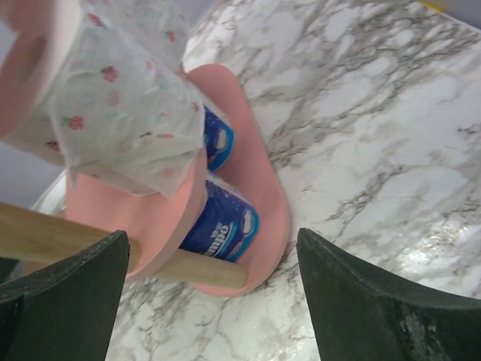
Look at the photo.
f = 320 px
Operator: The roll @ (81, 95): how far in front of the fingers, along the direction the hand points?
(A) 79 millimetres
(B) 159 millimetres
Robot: A
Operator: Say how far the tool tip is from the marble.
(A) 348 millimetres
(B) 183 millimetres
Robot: A
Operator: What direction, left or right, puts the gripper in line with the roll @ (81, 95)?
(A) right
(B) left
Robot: B
